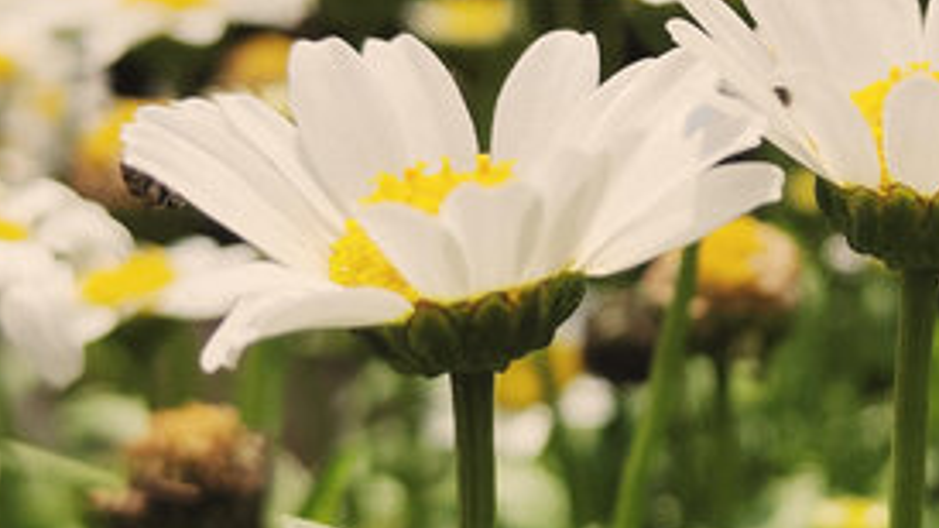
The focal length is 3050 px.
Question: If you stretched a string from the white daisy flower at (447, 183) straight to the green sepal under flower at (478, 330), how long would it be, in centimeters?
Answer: 1.4 cm

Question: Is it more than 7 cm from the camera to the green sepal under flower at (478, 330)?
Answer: yes

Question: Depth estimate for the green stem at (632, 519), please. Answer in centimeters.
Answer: 20.7 cm

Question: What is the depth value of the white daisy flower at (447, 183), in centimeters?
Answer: 16.6 cm

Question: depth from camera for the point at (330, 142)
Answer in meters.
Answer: 0.168 m

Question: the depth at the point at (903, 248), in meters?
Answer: 0.161 m

